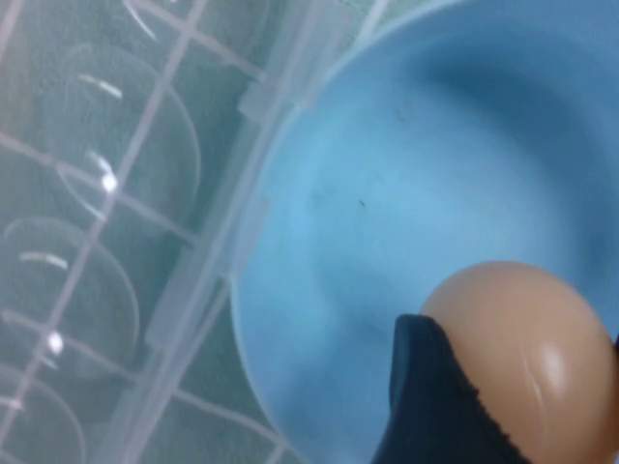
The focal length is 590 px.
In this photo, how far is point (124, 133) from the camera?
162 millimetres

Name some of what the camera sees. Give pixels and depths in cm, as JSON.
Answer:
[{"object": "egg", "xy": [527, 337], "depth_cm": 11.1}]

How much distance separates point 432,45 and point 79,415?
15.3 cm

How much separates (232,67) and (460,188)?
0.235 feet

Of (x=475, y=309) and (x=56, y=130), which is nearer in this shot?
(x=475, y=309)

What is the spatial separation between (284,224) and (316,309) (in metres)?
0.025

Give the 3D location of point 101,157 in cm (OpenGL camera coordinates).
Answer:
(-5.8, 2.2, -16.4)

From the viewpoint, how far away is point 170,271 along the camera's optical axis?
174mm

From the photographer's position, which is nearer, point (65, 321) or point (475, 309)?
point (475, 309)

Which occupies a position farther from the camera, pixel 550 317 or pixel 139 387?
pixel 139 387

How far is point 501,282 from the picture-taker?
120 mm

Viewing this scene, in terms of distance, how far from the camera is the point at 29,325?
0.179 meters

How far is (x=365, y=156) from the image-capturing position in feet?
0.539

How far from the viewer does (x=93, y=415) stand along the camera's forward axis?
0.620ft

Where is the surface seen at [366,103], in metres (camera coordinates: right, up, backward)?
(0.015, 0.036, -0.158)

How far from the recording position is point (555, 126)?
0.158m

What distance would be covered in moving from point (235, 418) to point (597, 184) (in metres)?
0.128

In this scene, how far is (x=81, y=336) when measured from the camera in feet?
0.592
